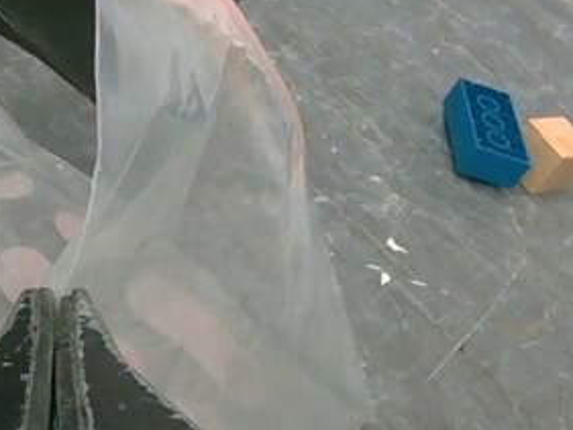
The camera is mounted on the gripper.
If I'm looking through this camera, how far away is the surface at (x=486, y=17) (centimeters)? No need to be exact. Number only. 67
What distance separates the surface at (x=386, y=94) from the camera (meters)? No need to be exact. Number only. 0.54
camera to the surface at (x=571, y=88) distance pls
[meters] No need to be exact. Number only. 0.64
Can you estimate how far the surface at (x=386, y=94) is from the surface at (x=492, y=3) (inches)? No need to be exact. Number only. 7
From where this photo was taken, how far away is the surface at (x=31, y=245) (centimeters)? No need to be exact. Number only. 33
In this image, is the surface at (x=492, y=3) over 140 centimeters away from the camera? nope
